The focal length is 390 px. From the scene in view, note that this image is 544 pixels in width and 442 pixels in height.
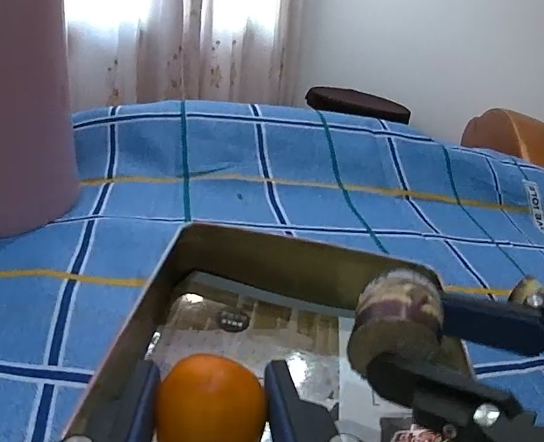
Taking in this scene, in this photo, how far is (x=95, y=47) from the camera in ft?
3.34

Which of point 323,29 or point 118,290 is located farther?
point 323,29

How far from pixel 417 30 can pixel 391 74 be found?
0.36 metres

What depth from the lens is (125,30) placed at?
109.9cm

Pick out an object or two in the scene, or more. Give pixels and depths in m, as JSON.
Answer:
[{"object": "orange fruit", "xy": [209, 421], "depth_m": 0.091}, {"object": "chunk", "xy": [398, 310], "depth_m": 0.123}, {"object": "metal tray", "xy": [254, 243], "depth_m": 0.218}, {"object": "blue checked tablecloth", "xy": [286, 155], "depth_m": 0.406}]

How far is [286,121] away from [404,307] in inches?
13.06

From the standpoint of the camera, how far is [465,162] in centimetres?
45.1

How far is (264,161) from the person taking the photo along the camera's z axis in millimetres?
397

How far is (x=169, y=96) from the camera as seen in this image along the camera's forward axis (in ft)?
4.41

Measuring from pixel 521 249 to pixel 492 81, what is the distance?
2320 mm

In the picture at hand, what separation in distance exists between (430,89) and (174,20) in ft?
5.79

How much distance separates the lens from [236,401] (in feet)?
0.32

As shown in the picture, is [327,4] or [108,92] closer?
[108,92]

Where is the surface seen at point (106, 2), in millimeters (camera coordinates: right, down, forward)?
(-469, -694, 990)

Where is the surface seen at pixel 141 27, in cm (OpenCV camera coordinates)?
(-42.4, -69.6, 119.9)

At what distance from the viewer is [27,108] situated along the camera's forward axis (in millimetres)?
241

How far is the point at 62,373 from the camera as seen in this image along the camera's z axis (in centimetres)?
15.8

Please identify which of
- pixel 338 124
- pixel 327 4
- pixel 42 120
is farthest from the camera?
pixel 327 4
